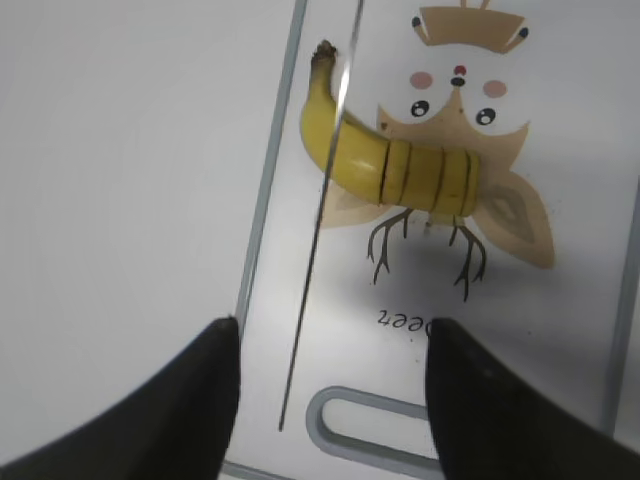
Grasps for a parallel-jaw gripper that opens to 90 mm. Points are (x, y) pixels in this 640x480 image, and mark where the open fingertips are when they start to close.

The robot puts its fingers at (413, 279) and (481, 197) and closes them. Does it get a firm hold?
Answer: No

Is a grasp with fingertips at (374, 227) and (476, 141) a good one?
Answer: Yes

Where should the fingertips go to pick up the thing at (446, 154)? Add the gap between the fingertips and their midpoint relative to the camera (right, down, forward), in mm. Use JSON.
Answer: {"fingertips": [[325, 197], [394, 122]], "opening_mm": 62, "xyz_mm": [24, -39, 304]}

